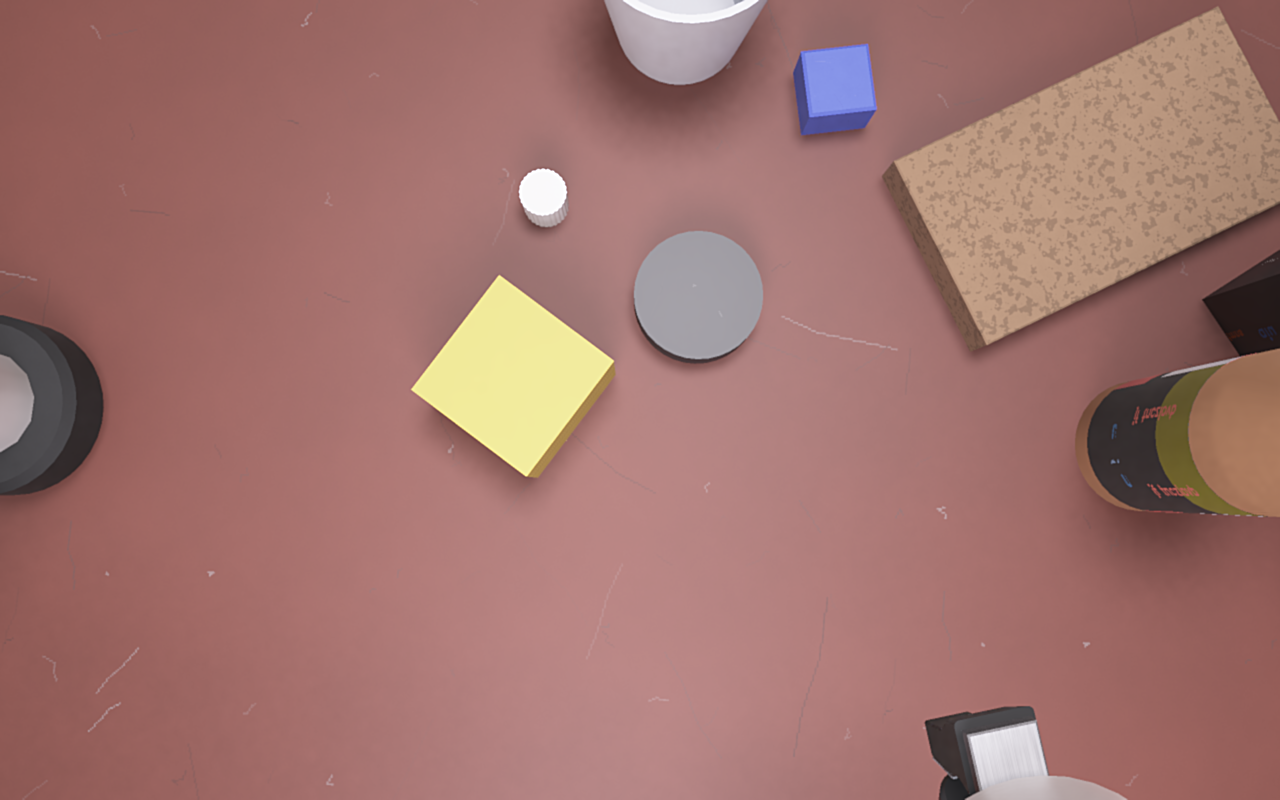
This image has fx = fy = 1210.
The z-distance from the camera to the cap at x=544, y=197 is 21 in.
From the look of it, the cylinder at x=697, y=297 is 21 in from the camera.
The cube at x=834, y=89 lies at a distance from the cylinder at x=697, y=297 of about 4 in.
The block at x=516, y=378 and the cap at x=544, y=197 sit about 4 in from each other.
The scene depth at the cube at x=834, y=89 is 21 in.
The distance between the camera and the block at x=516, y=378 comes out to 20 in.
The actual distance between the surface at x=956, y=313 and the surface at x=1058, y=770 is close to 8 in.
